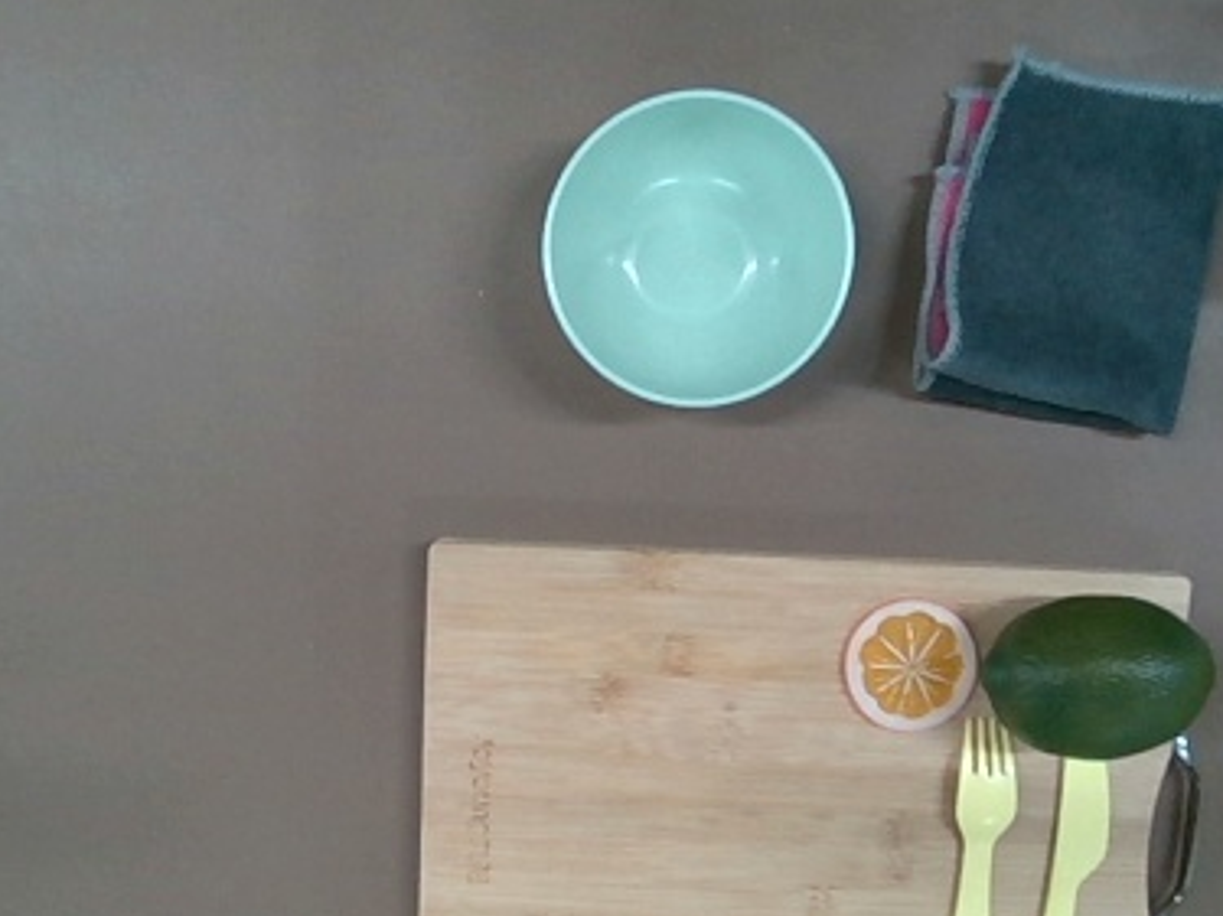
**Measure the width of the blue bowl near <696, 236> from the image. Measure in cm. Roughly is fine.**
12cm

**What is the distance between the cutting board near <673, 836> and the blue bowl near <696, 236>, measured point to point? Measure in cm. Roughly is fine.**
26cm

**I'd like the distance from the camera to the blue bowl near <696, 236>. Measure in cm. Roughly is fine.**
52cm

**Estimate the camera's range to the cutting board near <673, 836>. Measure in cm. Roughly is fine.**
56cm

